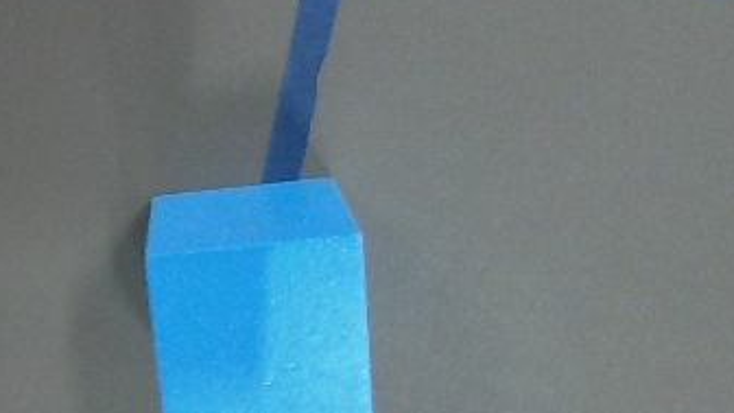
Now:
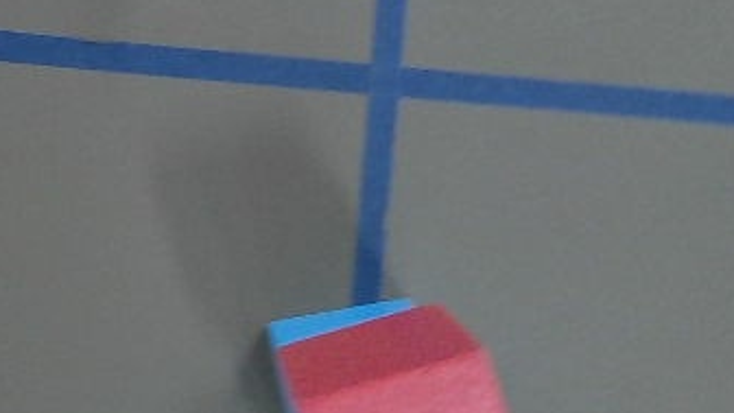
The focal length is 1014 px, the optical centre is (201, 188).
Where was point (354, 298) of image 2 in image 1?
[268, 172]
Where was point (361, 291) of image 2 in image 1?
[277, 163]
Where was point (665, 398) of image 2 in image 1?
[648, 323]
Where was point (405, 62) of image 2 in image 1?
out of view
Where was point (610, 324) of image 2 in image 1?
[593, 227]
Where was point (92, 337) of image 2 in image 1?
out of view
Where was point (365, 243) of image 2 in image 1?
[297, 100]
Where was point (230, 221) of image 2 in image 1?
[126, 57]
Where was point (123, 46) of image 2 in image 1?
out of view
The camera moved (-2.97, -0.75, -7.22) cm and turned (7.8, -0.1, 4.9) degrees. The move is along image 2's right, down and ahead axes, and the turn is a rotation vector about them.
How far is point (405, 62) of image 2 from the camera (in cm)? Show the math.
Same point in image 1: out of view, so can't triangulate
Depth by eye ≈ 33.0 cm
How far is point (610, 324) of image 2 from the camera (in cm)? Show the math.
Same point in image 1: (593, 227)
Lens distortion: small
Without the rotation = (593, 227) rotated by (-7.8, 0.1, -4.9) degrees = (608, 332)
Parallax in y = 332 − 324 = 8 px, too small to triangulate
Depth by eye ≈ 34.3 cm
